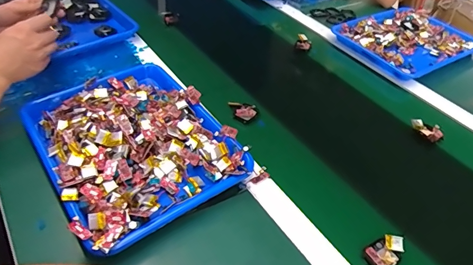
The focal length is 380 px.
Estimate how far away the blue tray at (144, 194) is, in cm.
59.9
